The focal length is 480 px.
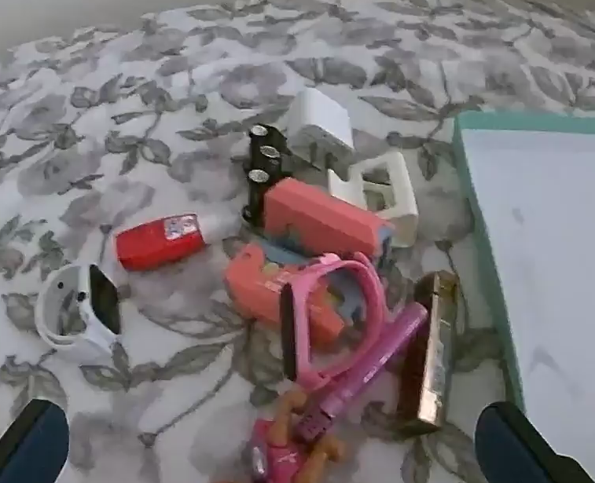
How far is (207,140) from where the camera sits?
0.348 m

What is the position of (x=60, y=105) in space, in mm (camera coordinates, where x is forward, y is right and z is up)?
(416, -227, 135)

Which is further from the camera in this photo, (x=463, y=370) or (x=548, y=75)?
(x=548, y=75)

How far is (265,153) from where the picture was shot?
28.8cm

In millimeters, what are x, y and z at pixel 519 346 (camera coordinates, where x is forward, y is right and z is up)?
(223, 113, -52)

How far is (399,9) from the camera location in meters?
0.463

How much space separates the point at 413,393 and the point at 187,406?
0.108 m

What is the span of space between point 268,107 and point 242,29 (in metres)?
0.153

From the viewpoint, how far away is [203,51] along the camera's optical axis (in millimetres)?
441

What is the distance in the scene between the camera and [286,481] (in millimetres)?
175

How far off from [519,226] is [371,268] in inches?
4.31

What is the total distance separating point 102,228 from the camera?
30.3 cm

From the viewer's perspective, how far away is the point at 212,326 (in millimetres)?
250

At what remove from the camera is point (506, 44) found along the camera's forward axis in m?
0.408

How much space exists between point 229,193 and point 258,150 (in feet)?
0.125

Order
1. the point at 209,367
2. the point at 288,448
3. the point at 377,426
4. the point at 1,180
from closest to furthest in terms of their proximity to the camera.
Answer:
the point at 288,448, the point at 377,426, the point at 209,367, the point at 1,180

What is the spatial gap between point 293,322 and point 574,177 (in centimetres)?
22.3

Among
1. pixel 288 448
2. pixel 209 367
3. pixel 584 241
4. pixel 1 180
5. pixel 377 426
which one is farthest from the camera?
pixel 1 180

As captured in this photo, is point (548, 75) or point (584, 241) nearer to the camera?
point (584, 241)

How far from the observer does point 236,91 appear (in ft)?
1.230

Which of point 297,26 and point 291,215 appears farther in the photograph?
point 297,26

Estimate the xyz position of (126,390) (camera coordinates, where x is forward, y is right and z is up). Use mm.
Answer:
(229, -88, -77)

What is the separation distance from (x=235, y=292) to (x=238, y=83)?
0.208 m
